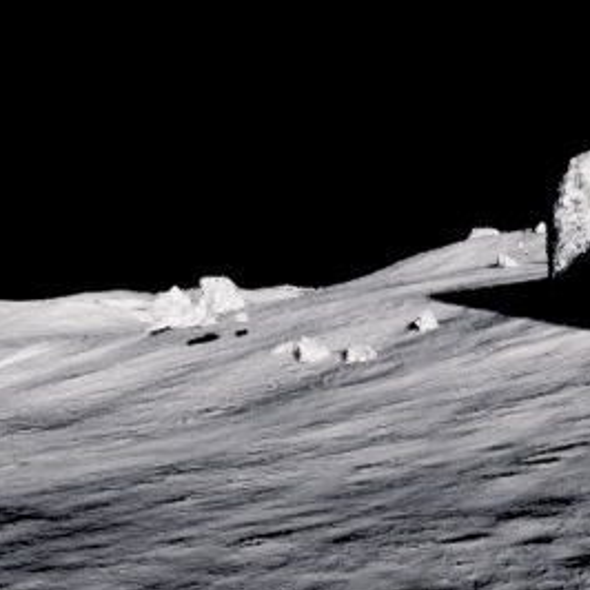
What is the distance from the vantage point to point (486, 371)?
1031 inches

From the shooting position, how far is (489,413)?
19744mm

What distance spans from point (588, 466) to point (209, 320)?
45.0 metres

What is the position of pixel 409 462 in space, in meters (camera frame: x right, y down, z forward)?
(2.72, 3.99, 16.25)

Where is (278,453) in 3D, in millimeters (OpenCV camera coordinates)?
(-479, 4748, 20594)

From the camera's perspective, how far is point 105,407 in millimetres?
42856

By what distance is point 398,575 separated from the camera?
9.22 meters

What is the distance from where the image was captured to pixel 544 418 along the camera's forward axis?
17862mm

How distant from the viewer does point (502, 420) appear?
18.6 meters

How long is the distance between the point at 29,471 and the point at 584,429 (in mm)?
20372

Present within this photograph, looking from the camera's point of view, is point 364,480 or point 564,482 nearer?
point 564,482

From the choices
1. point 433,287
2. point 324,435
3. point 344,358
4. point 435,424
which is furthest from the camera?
point 433,287

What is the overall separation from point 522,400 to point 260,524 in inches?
412

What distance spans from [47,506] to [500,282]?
1606 inches

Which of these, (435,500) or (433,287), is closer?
(435,500)

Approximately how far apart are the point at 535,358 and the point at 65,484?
1720 cm

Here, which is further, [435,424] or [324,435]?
[324,435]

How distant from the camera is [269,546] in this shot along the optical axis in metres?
11.7

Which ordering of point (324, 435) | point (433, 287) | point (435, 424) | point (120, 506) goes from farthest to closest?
point (433, 287) → point (324, 435) → point (435, 424) → point (120, 506)

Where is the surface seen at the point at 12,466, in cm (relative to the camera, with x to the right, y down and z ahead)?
(-1142, 712, 2890)

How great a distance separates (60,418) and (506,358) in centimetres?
2684

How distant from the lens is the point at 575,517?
34.0ft

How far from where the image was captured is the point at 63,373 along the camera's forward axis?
66572mm
